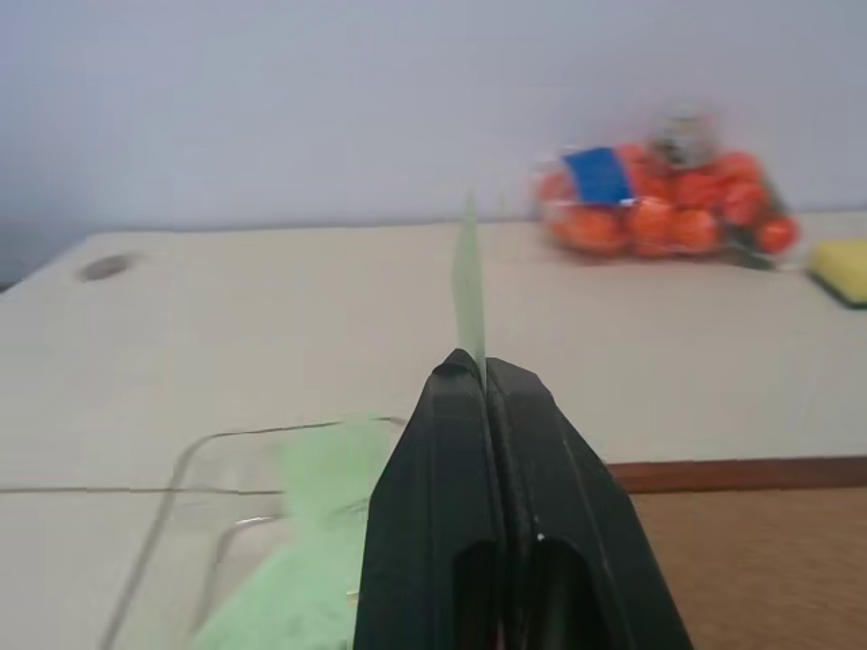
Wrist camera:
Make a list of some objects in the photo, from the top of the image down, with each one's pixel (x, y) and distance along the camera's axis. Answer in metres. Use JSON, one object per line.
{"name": "bag of orange fruit", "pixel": [676, 194], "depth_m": 0.460}
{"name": "yellow green sponge", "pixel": [839, 267], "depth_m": 0.411}

